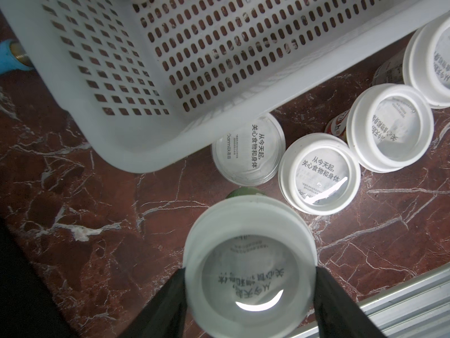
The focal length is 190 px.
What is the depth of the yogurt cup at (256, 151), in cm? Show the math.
Actual size ≈ 6.9 cm
Edge pixels: (219, 171), (284, 138)
Size in pixels = sqrt((284 - 219)^2 + (171 - 138)^2) = 73 px
Distance = focal length * actual size / size in pixels = 190 * 6.9 / 73 = 18.0 cm
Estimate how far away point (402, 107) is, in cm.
16.3
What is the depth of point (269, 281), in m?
0.090
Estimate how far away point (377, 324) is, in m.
0.276
